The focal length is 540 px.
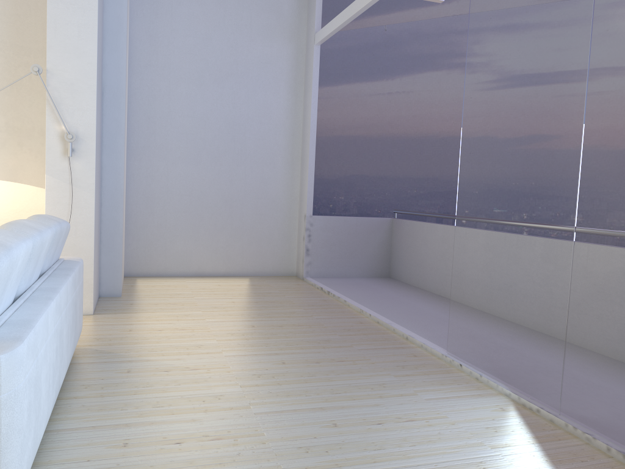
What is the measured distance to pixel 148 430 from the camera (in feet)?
7.58

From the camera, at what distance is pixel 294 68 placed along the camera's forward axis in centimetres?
653

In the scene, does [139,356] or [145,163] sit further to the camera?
[145,163]

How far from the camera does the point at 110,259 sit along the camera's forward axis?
196 inches

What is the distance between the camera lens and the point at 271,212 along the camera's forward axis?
660 cm

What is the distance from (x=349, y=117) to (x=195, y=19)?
4233 millimetres

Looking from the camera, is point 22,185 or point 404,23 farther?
point 404,23

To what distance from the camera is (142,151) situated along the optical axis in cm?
608

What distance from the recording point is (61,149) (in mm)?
4106

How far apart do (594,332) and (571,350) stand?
6.7 inches

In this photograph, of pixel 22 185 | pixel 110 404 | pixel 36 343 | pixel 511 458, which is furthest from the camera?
pixel 22 185

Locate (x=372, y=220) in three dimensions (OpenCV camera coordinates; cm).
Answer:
(73, -18, 666)

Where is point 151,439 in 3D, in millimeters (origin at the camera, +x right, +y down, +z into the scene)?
(-663, 843, 2222)

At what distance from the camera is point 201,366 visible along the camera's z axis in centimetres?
317

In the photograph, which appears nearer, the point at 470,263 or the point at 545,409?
the point at 545,409

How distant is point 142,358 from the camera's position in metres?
3.27

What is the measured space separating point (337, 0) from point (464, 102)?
25.8ft

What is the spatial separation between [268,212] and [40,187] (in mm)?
2618

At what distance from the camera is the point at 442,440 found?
7.68 ft

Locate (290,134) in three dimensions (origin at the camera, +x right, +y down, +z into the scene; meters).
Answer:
(-0.27, -1.21, 6.59)

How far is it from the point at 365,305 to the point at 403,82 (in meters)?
5.50

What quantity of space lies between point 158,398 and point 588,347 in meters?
2.03

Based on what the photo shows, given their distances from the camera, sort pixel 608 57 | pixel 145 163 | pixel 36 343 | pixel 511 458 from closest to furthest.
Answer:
pixel 36 343, pixel 511 458, pixel 608 57, pixel 145 163
